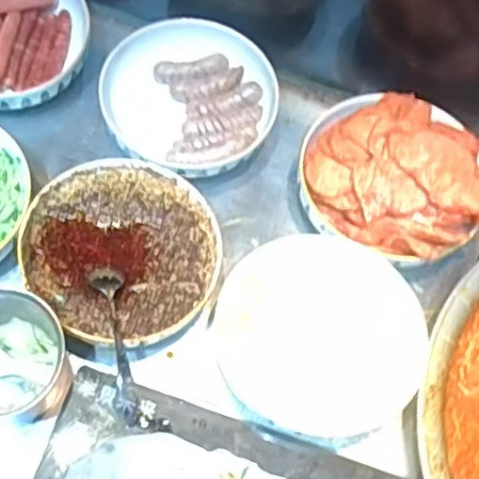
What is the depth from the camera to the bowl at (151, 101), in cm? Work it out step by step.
Edge pixels: (97, 95), (279, 95)
Actual span across the view ≈ 23.3 cm
Span in pixels = 279 - 97 = 182 px
Focal length ≈ 670 px
Depth = focal length × actual span / span in pixels = 670 × 23.3 / 182 = 85.8 cm
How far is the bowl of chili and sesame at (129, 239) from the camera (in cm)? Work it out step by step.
Edge pixels: (17, 256), (223, 256)
Actual span across the view ≈ 24.1 cm
Span in pixels = 223 - 17 = 206 px
Depth = focal length × actual span / span in pixels = 670 × 24.1 / 206 = 78.4 cm
